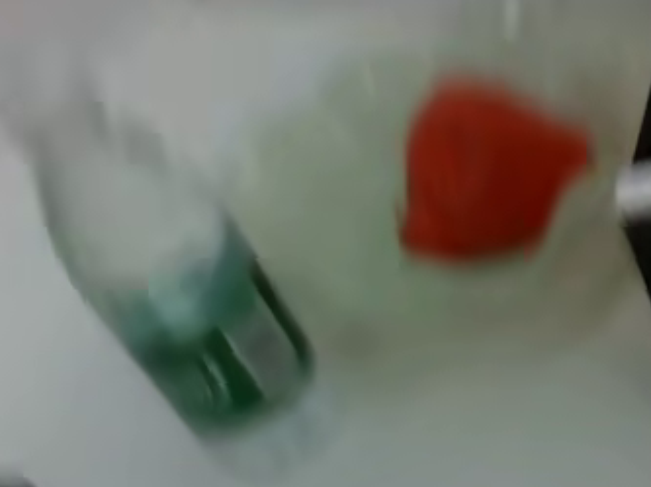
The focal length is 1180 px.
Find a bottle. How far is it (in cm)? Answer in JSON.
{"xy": [157, 257], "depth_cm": 38.3}
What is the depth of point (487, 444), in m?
0.405
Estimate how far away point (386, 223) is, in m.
0.519
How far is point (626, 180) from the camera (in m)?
0.311
